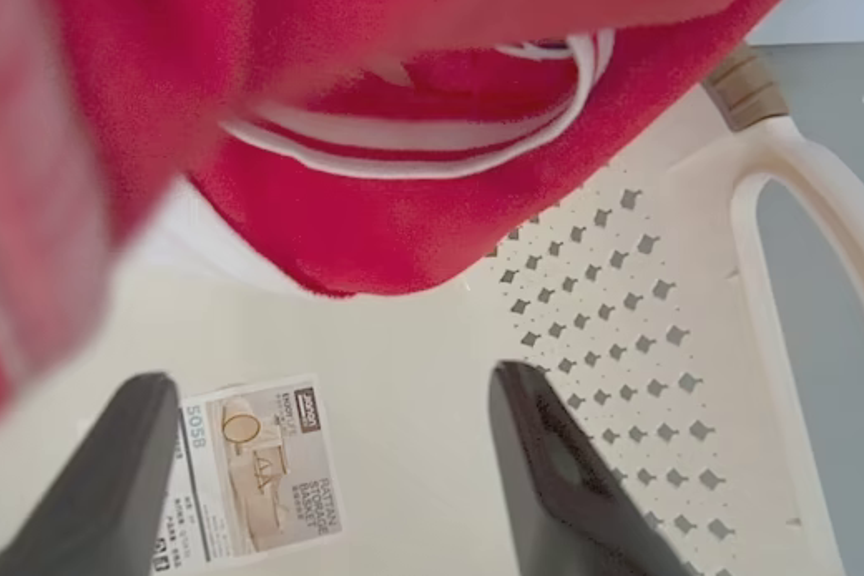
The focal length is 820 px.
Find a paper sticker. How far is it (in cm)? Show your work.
Pixel: (253, 492)
Endpoints: (218, 390), (252, 559)
Size in pixels = √((252 − 218)² + (559 − 390)²) = 172 px
Actual size ≈ 5.8 cm
Distance from the camera = focal length × actual size ÷ size in pixels = 820 × 5.8 ÷ 172 = 27.7 cm
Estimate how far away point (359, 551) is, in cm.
27.8
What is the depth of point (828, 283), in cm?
32.5
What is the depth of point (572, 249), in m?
0.230
